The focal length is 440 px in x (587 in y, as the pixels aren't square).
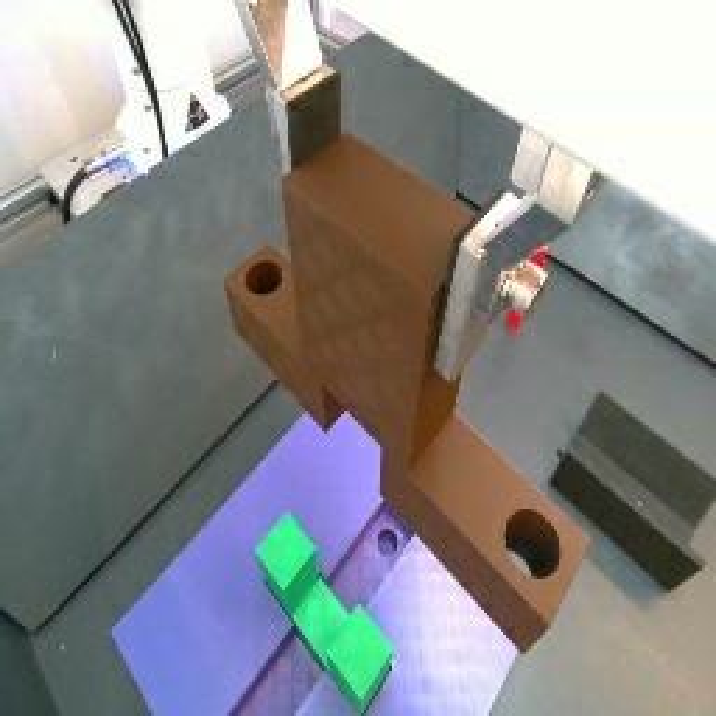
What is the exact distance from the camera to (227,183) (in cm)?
46.2

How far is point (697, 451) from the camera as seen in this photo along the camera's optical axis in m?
0.455

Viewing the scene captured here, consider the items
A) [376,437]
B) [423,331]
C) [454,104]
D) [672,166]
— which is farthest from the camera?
[454,104]

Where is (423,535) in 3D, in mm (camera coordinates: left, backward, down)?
(-33, -193, 58)

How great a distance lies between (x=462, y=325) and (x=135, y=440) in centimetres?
38.0

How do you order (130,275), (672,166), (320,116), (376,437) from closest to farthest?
(672,166)
(320,116)
(376,437)
(130,275)

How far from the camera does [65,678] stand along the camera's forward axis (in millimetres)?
361

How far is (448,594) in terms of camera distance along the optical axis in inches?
13.34

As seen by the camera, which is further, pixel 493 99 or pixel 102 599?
pixel 102 599

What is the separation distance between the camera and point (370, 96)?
1.861 ft

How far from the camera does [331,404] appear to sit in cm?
21.6

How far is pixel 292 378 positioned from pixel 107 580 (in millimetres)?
296

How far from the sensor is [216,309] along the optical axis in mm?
457

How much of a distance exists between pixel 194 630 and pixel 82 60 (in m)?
0.711

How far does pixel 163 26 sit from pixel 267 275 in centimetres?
38.3

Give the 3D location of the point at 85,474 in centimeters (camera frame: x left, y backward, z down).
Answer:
(23.7, -39.0, 7.6)

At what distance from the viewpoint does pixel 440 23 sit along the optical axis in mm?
77

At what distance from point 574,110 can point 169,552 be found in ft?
1.419

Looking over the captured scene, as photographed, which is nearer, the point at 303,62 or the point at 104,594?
the point at 303,62

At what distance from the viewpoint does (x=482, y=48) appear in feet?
0.239

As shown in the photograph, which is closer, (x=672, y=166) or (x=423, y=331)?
(x=672, y=166)

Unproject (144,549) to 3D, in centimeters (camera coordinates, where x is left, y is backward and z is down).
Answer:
(19.4, -41.1, 13.4)

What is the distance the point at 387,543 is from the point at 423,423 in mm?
248
